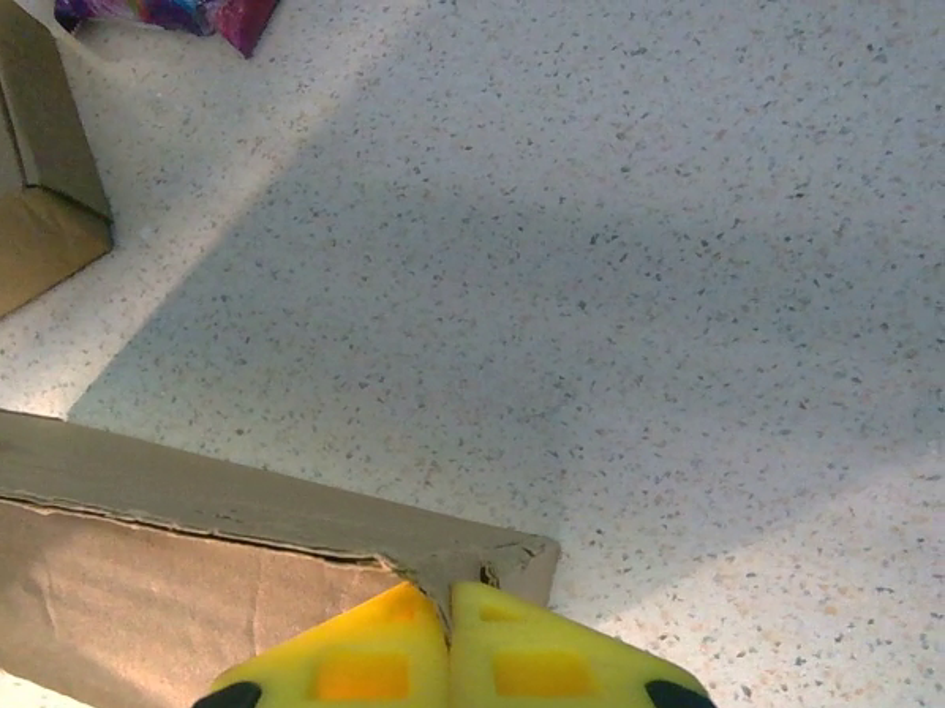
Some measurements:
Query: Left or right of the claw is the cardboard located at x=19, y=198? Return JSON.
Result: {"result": "left"}
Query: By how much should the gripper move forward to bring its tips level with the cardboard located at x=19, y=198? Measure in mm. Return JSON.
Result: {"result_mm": 261}
